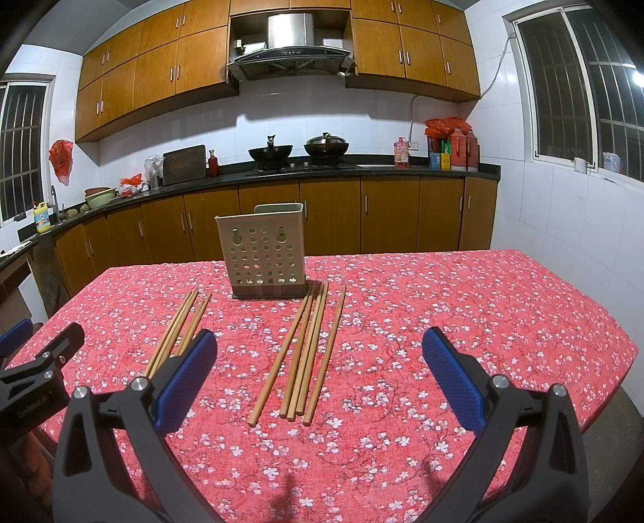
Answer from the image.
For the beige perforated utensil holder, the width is 13 cm.
